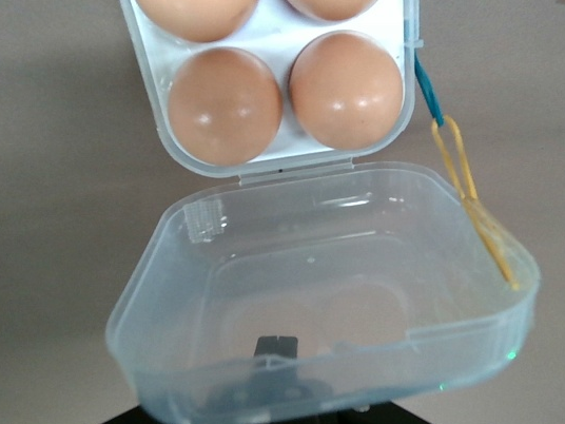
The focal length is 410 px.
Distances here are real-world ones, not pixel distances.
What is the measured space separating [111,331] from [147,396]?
15.8 cm

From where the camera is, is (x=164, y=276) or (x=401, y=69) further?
(x=164, y=276)

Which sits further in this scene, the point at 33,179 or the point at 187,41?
the point at 33,179

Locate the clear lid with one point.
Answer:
(320, 291)

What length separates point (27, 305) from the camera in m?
0.24

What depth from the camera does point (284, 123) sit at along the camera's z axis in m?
0.16

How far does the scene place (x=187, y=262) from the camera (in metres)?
0.19

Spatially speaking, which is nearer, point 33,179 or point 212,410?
point 212,410

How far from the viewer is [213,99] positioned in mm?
143

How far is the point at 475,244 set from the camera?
0.20 metres

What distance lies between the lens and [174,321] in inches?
7.51

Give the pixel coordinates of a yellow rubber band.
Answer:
(474,208)

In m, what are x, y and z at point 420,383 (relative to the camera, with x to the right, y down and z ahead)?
(0.036, 0.045, 0.105)

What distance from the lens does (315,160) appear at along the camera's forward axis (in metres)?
0.17

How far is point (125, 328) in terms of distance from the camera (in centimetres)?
16.4

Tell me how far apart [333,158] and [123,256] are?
0.13m

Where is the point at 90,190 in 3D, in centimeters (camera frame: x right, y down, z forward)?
(-9.7, -1.1, 21.0)

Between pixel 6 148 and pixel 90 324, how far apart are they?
0.11 m

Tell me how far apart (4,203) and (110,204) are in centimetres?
5.1
